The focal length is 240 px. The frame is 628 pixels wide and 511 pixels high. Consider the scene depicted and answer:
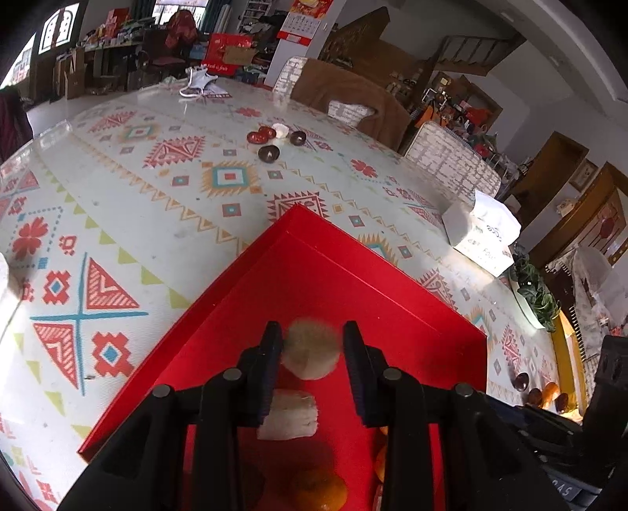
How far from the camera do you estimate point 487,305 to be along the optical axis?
0.295 meters

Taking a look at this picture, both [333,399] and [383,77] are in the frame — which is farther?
[383,77]

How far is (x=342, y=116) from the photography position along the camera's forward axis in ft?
2.236

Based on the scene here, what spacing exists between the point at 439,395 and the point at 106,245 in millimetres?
232

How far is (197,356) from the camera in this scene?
0.127 m

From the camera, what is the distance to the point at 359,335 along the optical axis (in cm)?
10.3

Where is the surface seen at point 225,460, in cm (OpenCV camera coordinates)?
(-2.1, 4.7, 4.1)

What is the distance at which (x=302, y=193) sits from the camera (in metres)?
0.270

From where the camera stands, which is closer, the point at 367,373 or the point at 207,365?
the point at 367,373

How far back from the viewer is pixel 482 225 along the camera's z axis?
1.024ft

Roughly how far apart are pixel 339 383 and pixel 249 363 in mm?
93

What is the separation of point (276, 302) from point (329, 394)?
0.075m

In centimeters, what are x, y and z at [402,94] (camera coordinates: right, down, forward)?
(116.8, -222.0, 241.6)

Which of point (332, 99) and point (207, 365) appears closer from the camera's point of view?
point (207, 365)

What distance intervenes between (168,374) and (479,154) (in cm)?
307.1

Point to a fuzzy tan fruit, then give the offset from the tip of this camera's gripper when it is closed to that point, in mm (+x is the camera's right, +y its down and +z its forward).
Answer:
[312,348], offset (0, 3, -24)

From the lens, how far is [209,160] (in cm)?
24.8

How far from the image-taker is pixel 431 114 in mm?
1835
